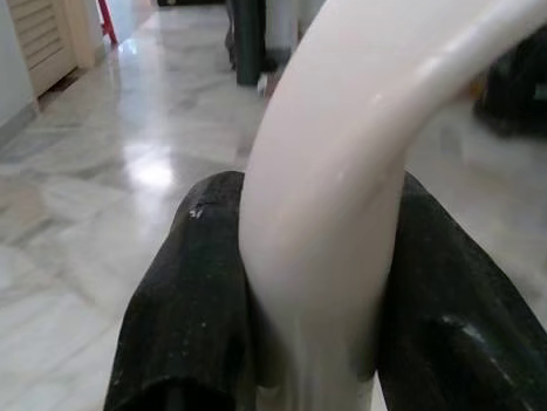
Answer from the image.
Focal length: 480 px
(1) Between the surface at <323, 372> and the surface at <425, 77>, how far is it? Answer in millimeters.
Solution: My estimate is 52 mm.
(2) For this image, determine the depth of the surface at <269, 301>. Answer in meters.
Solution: 0.064 m or so.
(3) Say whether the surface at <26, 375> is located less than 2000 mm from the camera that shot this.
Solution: yes
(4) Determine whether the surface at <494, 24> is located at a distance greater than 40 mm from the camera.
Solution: yes
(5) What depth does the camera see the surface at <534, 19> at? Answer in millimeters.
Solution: Roughly 78 mm from the viewpoint.
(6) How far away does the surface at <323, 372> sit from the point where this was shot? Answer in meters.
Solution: Maybe 0.070 m.
